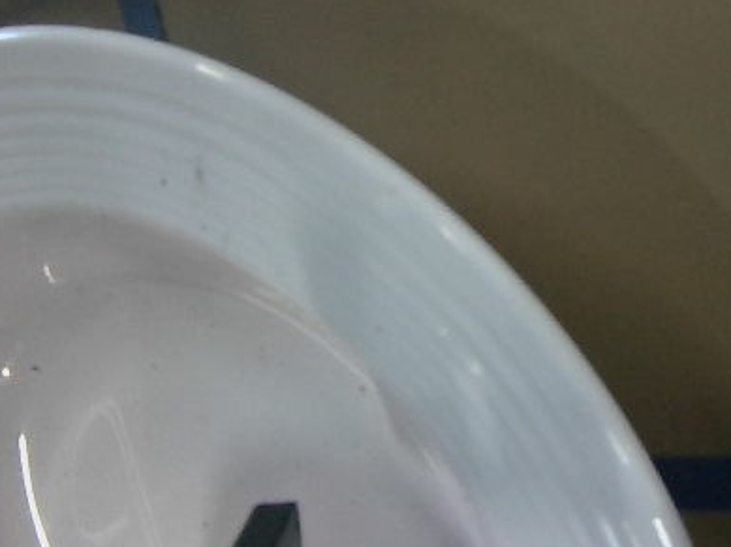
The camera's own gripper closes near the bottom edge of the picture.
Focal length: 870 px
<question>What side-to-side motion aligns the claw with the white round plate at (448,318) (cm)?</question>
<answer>1.7 centimetres to the left</answer>
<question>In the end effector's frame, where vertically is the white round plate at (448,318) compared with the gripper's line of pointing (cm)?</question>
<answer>4.8 centimetres up</answer>
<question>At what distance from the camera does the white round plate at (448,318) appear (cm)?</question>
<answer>11.5 centimetres</answer>
